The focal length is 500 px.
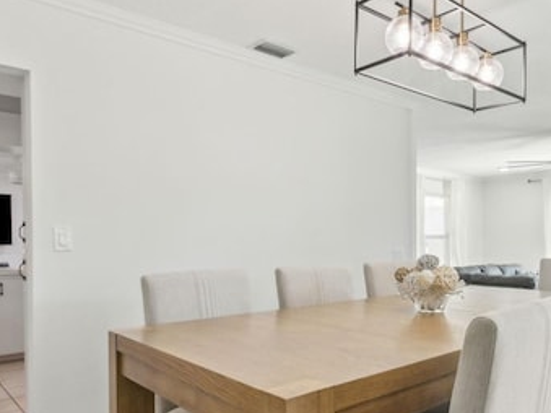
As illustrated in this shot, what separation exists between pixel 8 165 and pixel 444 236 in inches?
250

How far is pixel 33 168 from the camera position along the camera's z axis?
8.07ft

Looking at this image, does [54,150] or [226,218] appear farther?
[226,218]

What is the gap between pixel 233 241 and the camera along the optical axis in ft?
10.3

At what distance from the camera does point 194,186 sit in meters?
3.00

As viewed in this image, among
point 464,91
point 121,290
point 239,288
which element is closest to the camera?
point 239,288

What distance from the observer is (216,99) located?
3.12 metres

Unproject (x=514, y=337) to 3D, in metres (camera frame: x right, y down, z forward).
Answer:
(0.41, 0.22, 0.80)

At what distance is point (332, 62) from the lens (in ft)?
10.9

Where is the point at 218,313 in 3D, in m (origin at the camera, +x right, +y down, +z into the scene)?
(-0.24, 0.47, 2.16)

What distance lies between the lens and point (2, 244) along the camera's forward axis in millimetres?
7054

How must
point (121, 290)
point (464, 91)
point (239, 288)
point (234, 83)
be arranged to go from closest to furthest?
point (239, 288) → point (121, 290) → point (234, 83) → point (464, 91)

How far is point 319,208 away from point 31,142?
1.87m

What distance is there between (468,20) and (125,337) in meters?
2.30

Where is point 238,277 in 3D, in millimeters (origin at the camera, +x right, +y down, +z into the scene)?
(-166, 330, 2291)

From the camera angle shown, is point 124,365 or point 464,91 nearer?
point 124,365

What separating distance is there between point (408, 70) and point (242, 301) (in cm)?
211

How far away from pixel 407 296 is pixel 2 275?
4258 millimetres

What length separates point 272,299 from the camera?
3325 millimetres

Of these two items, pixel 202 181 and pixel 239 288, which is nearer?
pixel 239 288

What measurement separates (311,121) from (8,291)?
340cm

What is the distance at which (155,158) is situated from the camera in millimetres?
2848

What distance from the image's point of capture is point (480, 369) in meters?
0.79
